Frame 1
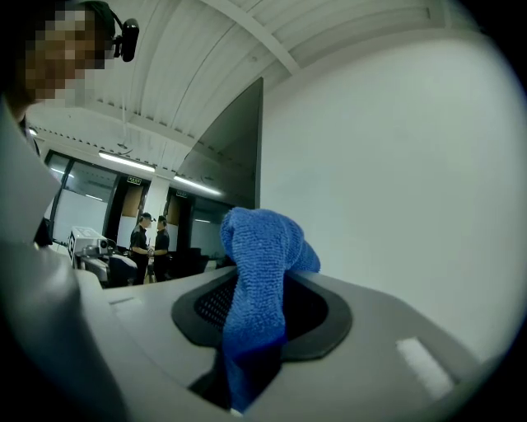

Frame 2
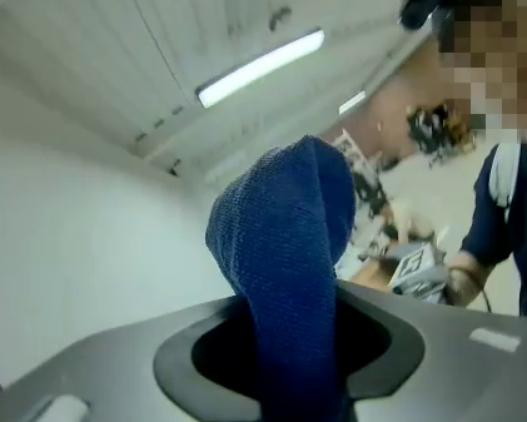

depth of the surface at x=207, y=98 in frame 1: 45.4 inches
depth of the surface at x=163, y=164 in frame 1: 95.7 inches
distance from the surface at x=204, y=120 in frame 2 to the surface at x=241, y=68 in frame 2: 32.9 inches
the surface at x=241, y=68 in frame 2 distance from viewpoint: 42.1 inches
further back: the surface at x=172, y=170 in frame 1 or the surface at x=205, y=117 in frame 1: The surface at x=172, y=170 in frame 1
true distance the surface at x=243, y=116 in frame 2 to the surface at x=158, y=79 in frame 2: 63.1 inches
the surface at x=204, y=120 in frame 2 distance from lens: 69.8 inches
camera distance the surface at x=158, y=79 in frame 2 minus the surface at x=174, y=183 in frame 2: -46.7 inches
